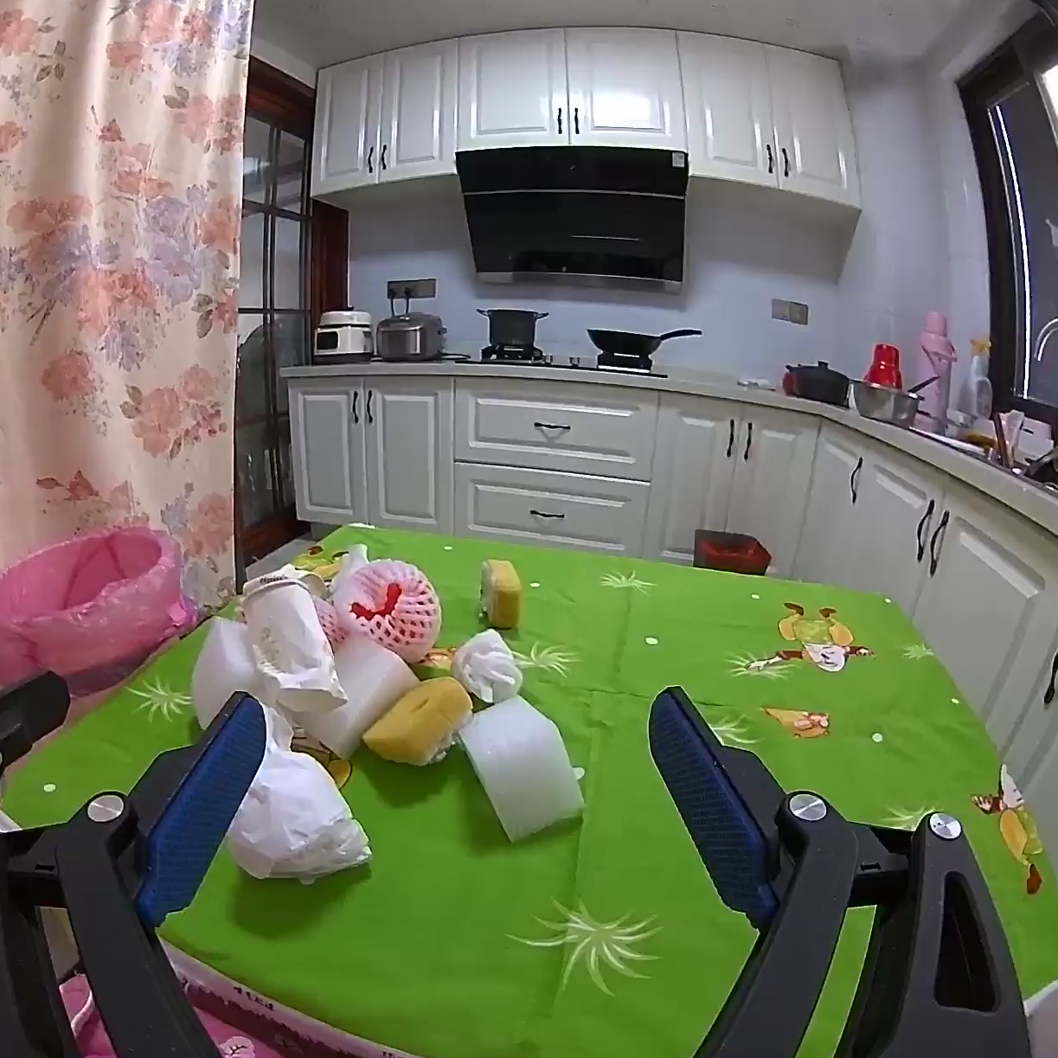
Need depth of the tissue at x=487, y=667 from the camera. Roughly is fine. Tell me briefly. I'd estimate 399 millimetres.
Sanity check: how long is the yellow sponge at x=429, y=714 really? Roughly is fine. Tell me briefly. I'd guess 70 millimetres.
